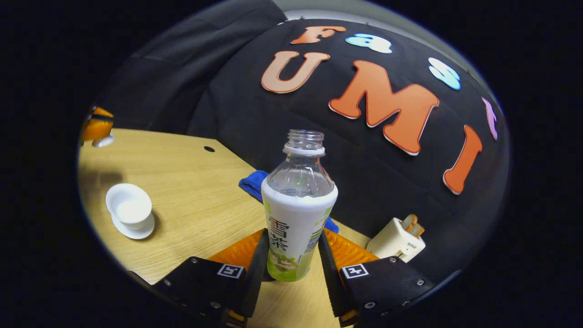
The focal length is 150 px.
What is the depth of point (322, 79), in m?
0.44
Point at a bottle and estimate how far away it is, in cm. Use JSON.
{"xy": [298, 187], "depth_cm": 9.0}
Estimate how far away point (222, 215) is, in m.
0.28
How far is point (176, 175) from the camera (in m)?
0.30
